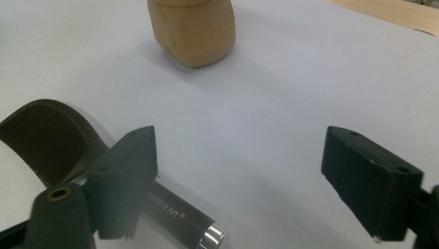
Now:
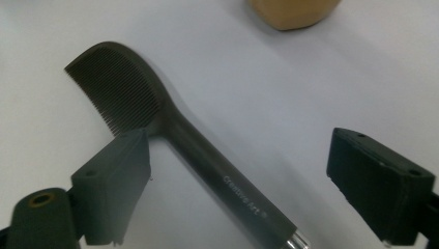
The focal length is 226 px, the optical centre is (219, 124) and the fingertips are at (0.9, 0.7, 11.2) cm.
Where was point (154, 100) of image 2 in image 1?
[83, 141]
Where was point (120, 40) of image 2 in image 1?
[52, 97]
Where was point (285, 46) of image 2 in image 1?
[201, 79]
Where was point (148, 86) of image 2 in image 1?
[77, 130]
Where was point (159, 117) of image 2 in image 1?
[88, 156]
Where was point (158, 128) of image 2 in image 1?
[85, 166]
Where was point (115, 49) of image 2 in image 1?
[46, 105]
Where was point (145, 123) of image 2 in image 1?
[73, 164]
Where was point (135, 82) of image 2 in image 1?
[64, 129]
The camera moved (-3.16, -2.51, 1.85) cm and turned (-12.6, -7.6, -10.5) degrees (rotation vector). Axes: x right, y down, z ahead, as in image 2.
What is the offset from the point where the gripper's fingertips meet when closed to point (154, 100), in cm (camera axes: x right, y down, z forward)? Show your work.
Same point in image 1: (83, 141)
Lens distortion: small, but the shift is too small to rely on once the turn is undone
Depth ≈ 16.0 cm
Right of the camera = (x - centre x) × depth / focal length = (154 - 219) × 16.0 / 226 = -4.6 cm
Down from the camera = (y - centre y) × depth / focal length = (100 - 124) × 16.0 / 226 = -1.7 cm
Offset = (right, down, depth) - fingertips = (-4.6, -1.7, 16.0) - (0.9, 0.7, 11.2) = (-5.5, -2.4, 4.8) cm
Between the fingers? no
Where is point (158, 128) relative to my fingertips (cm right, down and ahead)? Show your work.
Same point in image 1: (85, 166)
Lens distortion: small
With the camera's turn undone = (85, 166) rotated by (12.6, 7.6, 10.5) degrees = (123, 94)
Disparity in x = 123 - 158 = -35 px
Pixels from centre = 123 - 219 = -96 px
Depth = (focal length × move right - pixels from centre × move ahead) / disparity = (226 × (-3.16) - (-96) × 1.85) / (-35) = (-714.16 - (-177.6)) / (-35) = -536.56 / (-35) = 15.3 cm
Right of the camera = (x - centre x) × depth / focal length = (158 - 219) × 15.3 / 226 = -4.1 cm
Down from the camera = (y - centre y) × depth / focal length = (128 - 124) × 15.3 / 226 = 0.3 cm
Offset = (right, down, depth) - fingertips = (-4.1, 0.3, 15.3) - (0.9, 0.7, 11.2) = (-5.0, -0.4, 4.1) cm
Between the fingers? no
